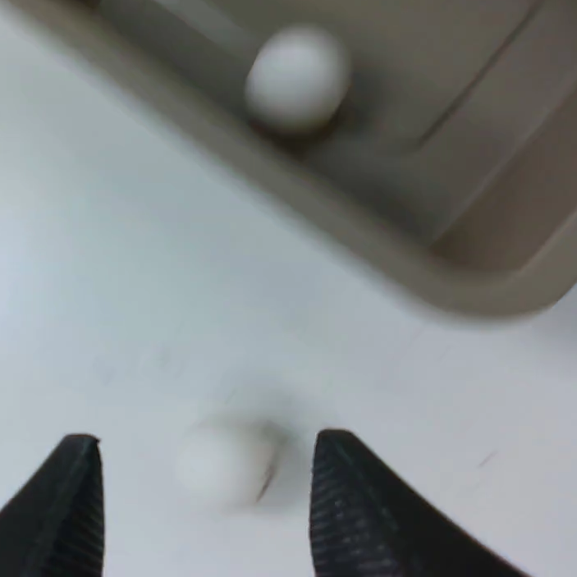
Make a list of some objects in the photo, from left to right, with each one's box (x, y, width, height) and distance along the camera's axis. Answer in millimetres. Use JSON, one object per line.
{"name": "white ball", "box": [176, 419, 106, 90], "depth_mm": 290}
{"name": "white ball", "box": [245, 25, 106, 109], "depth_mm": 288}

